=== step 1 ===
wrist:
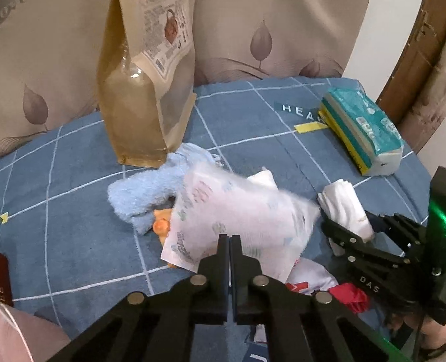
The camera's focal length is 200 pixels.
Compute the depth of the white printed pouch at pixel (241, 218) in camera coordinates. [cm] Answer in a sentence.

I'd estimate 12.5cm.

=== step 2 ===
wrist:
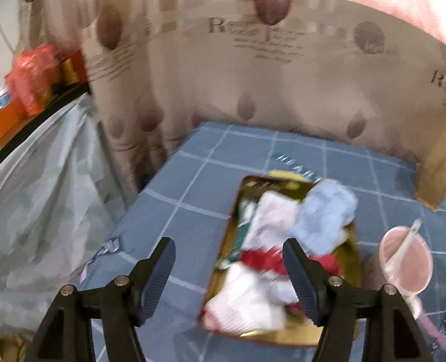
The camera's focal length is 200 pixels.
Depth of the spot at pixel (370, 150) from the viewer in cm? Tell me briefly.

About 42.0cm.

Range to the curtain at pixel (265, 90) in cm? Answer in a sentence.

It's 43.5cm away.

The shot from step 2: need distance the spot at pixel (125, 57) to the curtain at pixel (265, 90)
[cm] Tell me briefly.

Somewhere around 39.2cm.

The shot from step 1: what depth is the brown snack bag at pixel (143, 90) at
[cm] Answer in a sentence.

Its depth is about 15.1cm.

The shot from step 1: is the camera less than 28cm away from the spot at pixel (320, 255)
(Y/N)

Y.

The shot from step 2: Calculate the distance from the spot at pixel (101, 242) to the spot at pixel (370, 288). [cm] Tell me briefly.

About 76.7cm apart.

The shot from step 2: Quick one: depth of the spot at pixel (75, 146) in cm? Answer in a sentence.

I'd estimate 52.0cm.

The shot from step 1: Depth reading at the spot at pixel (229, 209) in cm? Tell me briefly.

About 12.5cm.

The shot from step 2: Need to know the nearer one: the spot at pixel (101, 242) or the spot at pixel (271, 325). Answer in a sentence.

It's the spot at pixel (271, 325).

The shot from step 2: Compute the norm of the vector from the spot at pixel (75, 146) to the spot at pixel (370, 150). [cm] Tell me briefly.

Best guess: 86.9cm.

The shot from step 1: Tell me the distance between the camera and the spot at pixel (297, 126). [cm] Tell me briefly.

30.3cm, roughly.

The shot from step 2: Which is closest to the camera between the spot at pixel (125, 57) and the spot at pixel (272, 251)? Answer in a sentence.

The spot at pixel (272, 251) is nearer the lens.

